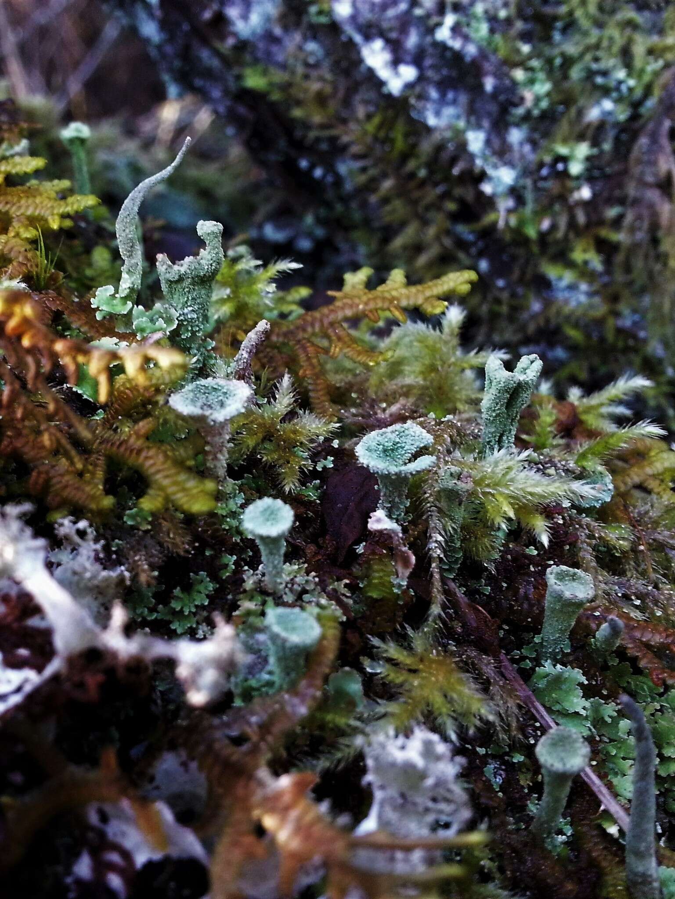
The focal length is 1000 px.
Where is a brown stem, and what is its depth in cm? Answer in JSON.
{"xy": [548, 724], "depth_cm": 10.2}
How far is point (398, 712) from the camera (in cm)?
9.5
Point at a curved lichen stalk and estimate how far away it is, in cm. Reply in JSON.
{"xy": [131, 246], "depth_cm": 11.2}
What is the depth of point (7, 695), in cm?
8.5
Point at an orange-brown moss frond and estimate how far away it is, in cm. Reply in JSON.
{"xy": [353, 310], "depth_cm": 12.4}
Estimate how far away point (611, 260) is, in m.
0.163
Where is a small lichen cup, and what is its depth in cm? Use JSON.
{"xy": [558, 774], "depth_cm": 9.0}
